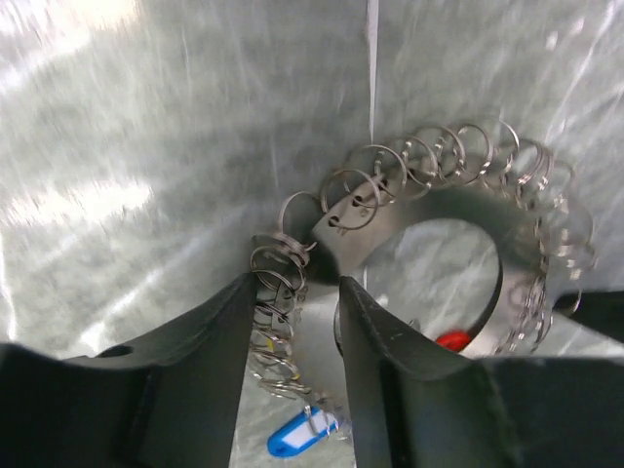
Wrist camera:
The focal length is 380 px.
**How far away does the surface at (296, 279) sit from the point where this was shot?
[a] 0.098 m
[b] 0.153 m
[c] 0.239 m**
b

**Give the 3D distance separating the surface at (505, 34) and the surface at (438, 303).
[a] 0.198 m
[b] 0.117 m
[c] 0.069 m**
b

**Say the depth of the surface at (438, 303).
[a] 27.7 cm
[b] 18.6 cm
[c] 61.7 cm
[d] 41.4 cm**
b

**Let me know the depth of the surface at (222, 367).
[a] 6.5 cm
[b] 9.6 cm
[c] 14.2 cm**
b

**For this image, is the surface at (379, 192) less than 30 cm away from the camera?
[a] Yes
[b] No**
a

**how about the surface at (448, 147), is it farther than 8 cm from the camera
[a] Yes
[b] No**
a

